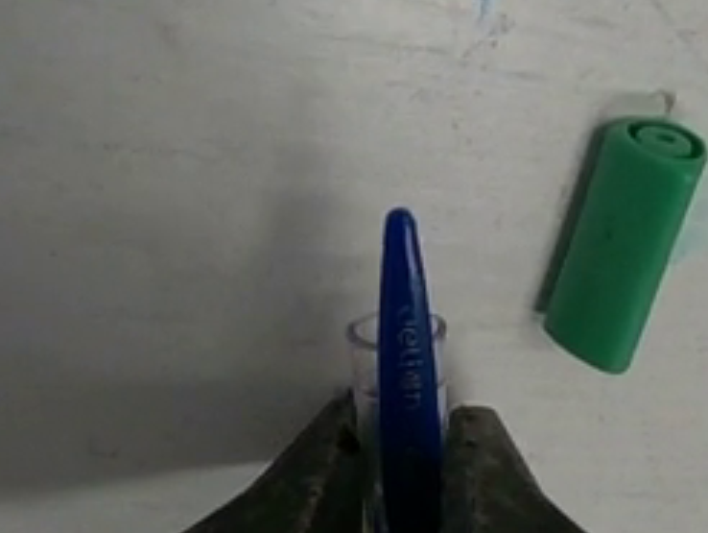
Next: overall length of the green cap at 649,162. About 3.1 cm
Estimate the distance between the camera and the blue-tipped marker at 410,433. About 12.7 cm
Estimate how far from the lens the green cap at 649,162 is. About 12.9 cm
Could you tell me the width of the green cap at 649,162? About 1.2 cm
